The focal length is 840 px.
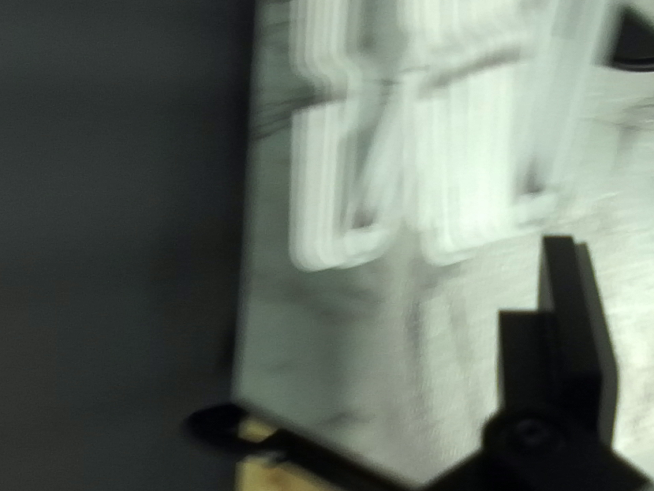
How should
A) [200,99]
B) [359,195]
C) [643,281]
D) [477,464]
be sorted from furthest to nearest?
[200,99] → [359,195] → [643,281] → [477,464]

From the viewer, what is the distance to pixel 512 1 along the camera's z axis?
287 millimetres

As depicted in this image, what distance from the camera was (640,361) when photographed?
1.692ft

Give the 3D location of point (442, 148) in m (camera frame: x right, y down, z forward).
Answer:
(0.043, -0.036, 0.318)

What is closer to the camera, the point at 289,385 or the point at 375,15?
the point at 375,15

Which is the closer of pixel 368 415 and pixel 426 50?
pixel 426 50

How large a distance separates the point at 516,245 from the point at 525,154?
0.259 metres

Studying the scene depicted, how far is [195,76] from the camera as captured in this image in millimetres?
852

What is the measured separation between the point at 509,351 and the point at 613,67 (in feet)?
1.399

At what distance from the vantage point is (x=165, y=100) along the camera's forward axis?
833 mm

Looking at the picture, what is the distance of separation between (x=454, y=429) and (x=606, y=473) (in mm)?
538

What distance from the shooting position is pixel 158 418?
0.883 metres

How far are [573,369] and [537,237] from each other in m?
0.461

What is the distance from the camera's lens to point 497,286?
0.582 m

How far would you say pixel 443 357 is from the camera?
0.620m

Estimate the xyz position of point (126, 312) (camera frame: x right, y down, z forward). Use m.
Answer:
(-0.181, 0.062, 0.838)

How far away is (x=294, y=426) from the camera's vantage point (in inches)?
28.74

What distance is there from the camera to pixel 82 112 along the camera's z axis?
77.8 centimetres

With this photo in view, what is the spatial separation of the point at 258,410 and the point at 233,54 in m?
0.350

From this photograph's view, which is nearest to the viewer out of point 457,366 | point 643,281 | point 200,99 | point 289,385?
point 643,281

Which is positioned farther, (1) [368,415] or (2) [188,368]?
(2) [188,368]

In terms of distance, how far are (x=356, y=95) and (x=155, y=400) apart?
0.398 meters

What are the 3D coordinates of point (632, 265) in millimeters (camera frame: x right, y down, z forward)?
(188, 12, 514)
